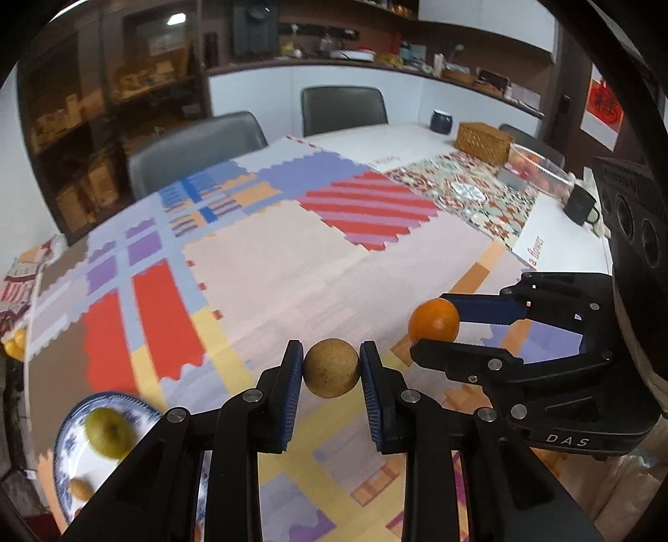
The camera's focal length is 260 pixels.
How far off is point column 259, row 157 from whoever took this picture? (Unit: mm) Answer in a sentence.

The z-distance from the camera to point column 259, row 157 is 534 mm.

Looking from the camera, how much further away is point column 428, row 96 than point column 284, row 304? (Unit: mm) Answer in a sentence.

Along the optical axis, point column 428, row 96 is offset behind point column 284, row 304 by 1205 mm.

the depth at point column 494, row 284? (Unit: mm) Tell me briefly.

Point column 494, row 284 is at a depth of 288 mm.

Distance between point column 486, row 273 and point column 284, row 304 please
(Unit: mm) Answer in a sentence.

The actual distance between point column 486, row 273 and point column 284, row 304 is close to 261 mm.

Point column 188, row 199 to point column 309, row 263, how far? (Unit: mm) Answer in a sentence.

Measured point to point, point column 188, row 199 and point column 309, row 263 are 295 mm apart.

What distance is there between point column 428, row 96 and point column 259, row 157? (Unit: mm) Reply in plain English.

Straight-line distance, point column 428, row 96 to point column 259, row 157: 1728 mm.

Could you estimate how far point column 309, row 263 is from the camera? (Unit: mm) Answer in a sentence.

The distance between the lens and point column 309, row 263 is 301 mm.

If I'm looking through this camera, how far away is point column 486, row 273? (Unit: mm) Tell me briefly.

The depth of point column 486, row 273 is 299 mm.

